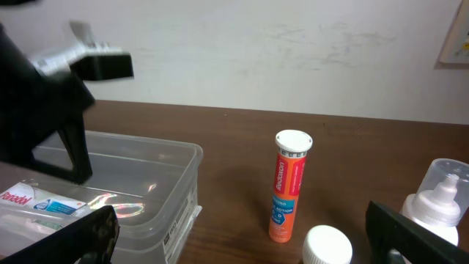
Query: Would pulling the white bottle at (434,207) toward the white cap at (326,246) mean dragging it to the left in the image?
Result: Yes
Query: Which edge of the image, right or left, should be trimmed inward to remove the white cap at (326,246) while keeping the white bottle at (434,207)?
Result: Left
